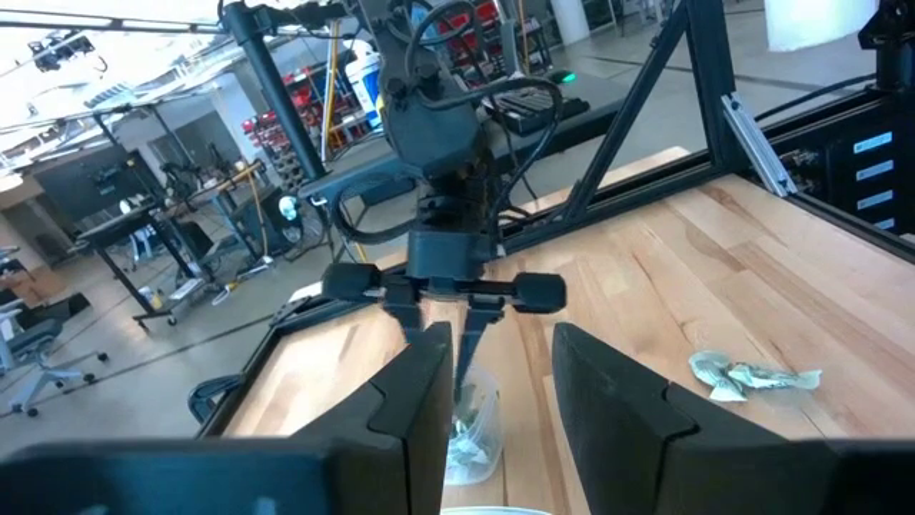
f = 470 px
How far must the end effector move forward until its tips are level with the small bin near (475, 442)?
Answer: 170 mm.
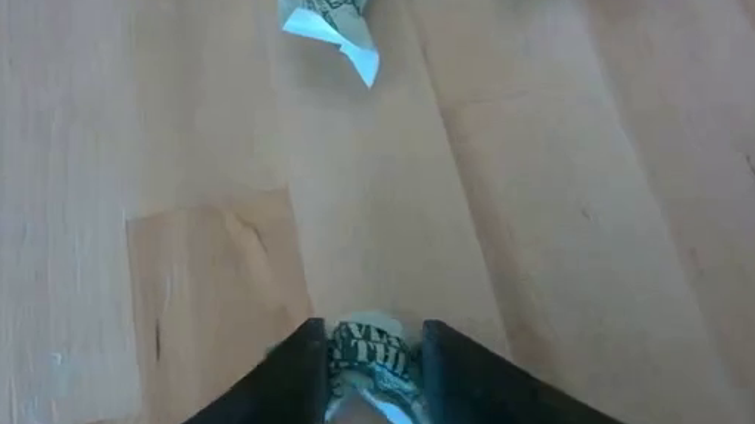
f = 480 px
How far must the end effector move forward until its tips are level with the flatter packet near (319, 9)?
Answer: 43 mm.
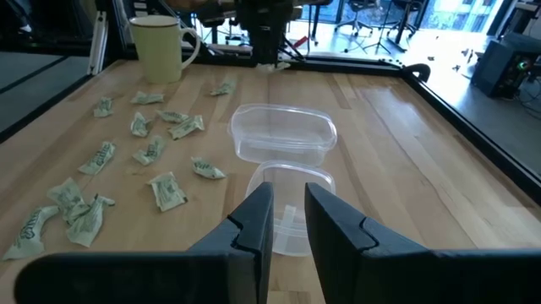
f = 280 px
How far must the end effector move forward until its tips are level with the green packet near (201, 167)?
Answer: 229 mm.
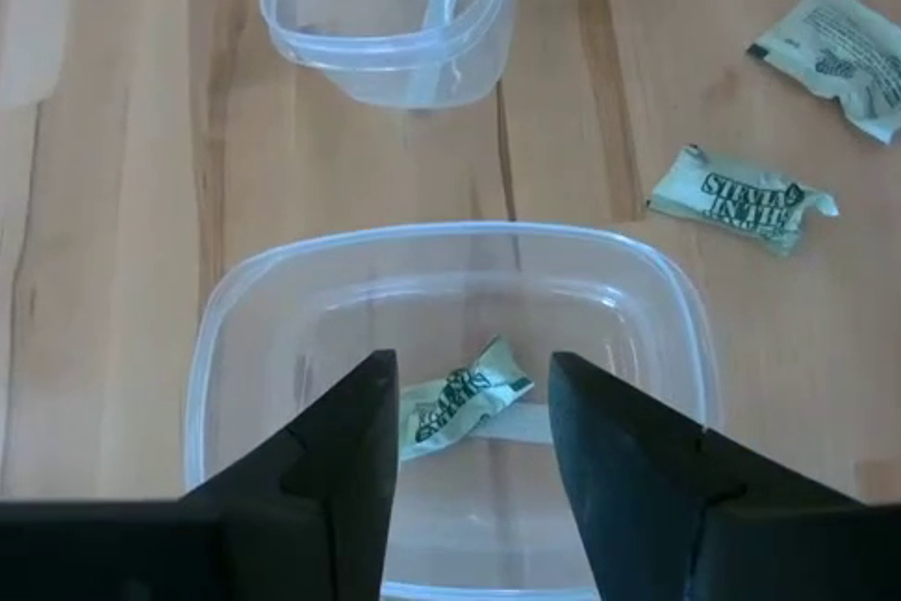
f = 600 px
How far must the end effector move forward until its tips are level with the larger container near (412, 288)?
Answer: 104 mm.
